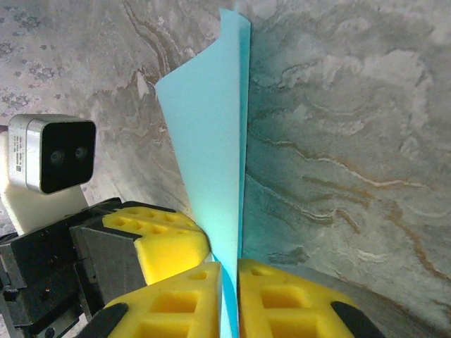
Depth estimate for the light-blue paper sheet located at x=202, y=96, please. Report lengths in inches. Seen from the camera, the light-blue paper sheet lies at a depth of 4.8 inches.
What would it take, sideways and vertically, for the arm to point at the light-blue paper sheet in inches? For the TCP to aim directly at the light-blue paper sheet, the required in-plane correction is 0.5 inches left and 1.9 inches up.
